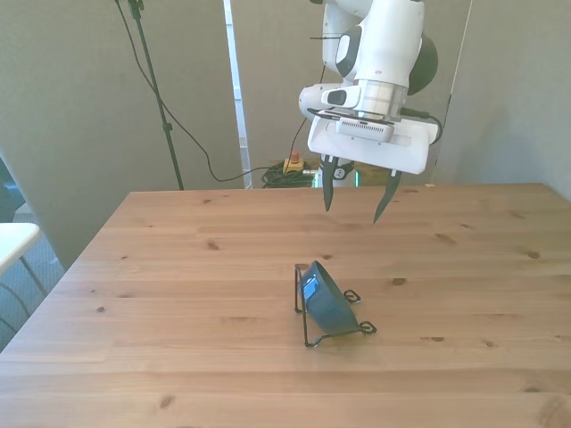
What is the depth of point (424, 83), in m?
0.616
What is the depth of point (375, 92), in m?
0.522
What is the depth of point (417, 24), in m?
0.501
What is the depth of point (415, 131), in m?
0.534
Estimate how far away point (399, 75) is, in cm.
51.7
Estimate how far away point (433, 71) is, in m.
0.611
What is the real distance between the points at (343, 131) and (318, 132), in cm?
4.3
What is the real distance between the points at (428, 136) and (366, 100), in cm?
11.0
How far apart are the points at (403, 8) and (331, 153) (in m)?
0.231
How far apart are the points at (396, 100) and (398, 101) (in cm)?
0.4
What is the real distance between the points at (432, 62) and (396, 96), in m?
0.138
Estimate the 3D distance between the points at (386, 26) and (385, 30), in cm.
0.6
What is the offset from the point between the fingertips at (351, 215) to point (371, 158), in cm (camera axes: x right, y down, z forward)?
2.3, -9.3, -5.3
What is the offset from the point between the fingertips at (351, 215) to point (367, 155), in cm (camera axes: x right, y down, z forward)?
1.7, -9.8, -5.1
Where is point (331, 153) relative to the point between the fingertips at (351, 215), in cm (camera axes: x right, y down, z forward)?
-3.8, -10.5, -2.7
